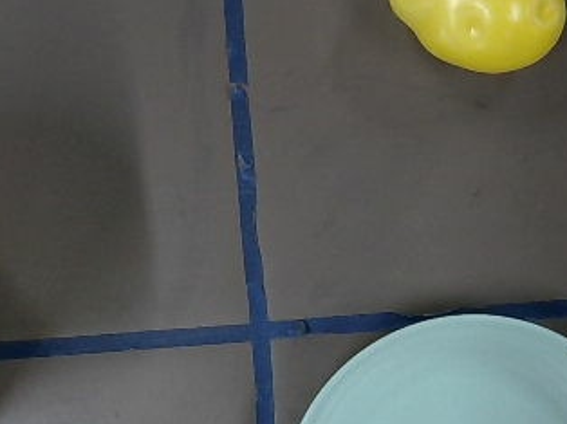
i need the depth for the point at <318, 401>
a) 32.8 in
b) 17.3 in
b) 17.3 in

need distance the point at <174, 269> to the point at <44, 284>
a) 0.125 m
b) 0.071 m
b) 0.071 m

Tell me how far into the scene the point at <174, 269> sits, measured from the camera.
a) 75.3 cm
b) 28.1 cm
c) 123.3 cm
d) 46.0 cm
d) 46.0 cm

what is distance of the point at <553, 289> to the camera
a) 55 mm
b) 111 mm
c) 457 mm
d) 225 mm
c) 457 mm

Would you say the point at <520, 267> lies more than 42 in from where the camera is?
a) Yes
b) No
b) No

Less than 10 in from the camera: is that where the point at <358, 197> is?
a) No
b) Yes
a) No

